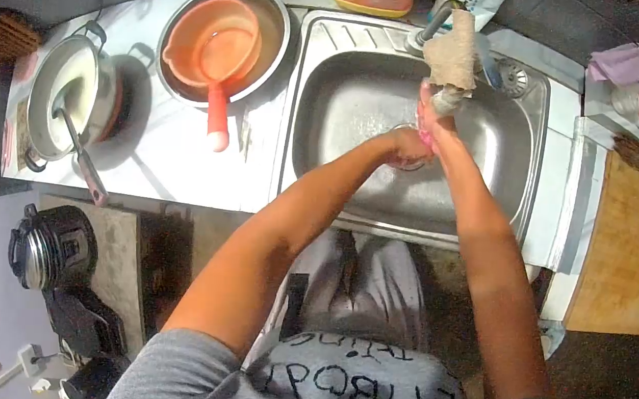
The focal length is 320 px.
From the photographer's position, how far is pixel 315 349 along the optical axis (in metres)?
0.242

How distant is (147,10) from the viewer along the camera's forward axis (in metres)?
0.586

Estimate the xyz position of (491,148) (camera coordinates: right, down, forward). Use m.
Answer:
(0.399, -0.131, 0.654)

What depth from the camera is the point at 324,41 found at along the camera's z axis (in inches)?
21.56

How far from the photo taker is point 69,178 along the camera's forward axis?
2.063ft

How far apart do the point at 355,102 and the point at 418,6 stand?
0.286 meters

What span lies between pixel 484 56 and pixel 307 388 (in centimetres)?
53.7

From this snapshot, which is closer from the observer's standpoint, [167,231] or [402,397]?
[402,397]

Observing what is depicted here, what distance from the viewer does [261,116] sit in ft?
1.907

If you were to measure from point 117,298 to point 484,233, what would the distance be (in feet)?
3.779

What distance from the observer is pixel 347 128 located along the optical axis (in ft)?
2.334

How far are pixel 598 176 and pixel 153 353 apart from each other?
2.780 feet

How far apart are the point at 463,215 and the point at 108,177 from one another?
0.755 metres

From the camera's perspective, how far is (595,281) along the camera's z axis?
0.515m

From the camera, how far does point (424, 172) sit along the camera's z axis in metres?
0.709

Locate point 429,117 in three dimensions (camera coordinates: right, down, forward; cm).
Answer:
(17.3, -13.5, 47.0)

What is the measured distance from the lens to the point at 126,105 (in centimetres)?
60.8

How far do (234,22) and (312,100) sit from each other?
227mm

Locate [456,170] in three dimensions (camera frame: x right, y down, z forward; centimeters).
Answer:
(19.5, -4.6, 42.1)
